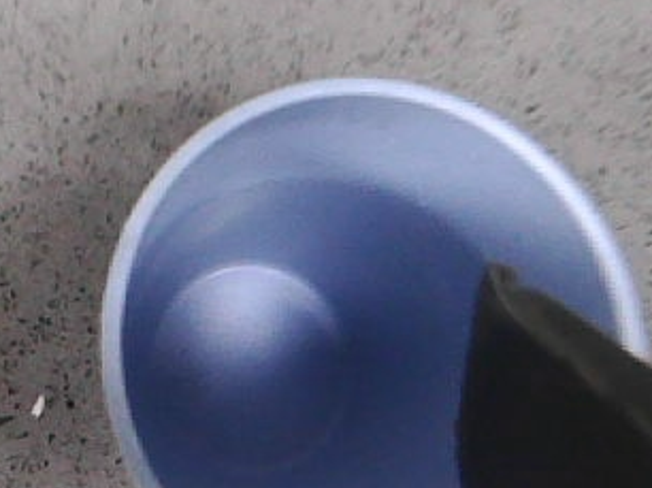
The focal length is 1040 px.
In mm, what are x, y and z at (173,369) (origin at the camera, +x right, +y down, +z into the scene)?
(-36, 30, 250)

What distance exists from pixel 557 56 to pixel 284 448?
0.127 m

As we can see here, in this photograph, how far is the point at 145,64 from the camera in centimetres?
26.1

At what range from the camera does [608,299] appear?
0.165 metres

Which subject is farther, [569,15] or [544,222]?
[569,15]

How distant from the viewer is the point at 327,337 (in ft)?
0.855

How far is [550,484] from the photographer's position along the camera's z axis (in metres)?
0.099

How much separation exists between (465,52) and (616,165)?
0.161 feet

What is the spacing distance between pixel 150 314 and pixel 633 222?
12.9 centimetres

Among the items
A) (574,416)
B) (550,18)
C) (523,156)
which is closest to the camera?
(574,416)

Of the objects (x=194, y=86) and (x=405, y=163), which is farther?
(x=194, y=86)

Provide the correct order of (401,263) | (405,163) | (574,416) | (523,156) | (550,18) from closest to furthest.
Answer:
(574,416)
(523,156)
(405,163)
(401,263)
(550,18)

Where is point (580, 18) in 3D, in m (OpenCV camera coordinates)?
(0.069, -0.062, 0.293)

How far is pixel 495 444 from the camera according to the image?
4.29 inches

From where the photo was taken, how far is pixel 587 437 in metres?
0.094

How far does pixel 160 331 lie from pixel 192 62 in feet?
0.226

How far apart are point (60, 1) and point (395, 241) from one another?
110mm

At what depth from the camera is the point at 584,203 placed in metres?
0.166

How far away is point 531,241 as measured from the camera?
177 millimetres

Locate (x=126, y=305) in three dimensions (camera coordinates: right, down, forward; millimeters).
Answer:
(-29, 9, 151)

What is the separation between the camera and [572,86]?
0.947 ft

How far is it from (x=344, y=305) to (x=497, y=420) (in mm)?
149

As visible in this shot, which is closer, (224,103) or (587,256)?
(587,256)
